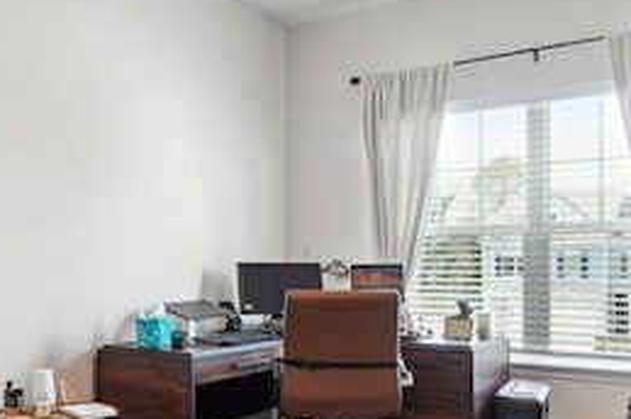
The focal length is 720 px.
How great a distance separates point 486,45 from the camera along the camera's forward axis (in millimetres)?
4313

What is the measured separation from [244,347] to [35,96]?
1.50 m

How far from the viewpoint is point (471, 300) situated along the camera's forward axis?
4.30 metres

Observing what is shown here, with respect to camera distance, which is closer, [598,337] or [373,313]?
[373,313]

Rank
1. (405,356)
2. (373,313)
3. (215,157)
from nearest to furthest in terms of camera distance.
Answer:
(373,313) → (405,356) → (215,157)

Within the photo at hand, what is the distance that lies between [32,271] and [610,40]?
310 centimetres

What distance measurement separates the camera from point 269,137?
4.83 metres

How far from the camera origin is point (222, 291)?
14.1 ft

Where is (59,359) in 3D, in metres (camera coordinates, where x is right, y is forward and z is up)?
(-1.19, 3.23, -0.70)

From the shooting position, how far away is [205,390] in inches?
150

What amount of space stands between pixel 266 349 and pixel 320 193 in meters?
1.52

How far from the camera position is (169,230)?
396 cm

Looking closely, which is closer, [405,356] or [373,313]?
[373,313]

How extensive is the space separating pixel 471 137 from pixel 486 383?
1528 millimetres

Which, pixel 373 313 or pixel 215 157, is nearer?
pixel 373 313

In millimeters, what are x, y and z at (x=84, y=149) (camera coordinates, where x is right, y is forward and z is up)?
(-1125, 3471, 277)

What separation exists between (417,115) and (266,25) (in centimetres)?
123

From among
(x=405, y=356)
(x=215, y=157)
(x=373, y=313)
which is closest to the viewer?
(x=373, y=313)

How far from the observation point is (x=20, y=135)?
3.16 m

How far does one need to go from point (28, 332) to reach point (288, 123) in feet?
8.09

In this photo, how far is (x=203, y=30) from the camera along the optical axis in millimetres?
4312

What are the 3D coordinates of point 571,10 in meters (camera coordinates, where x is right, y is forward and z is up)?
(1.36, 4.08, 1.04)

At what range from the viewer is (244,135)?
4613mm
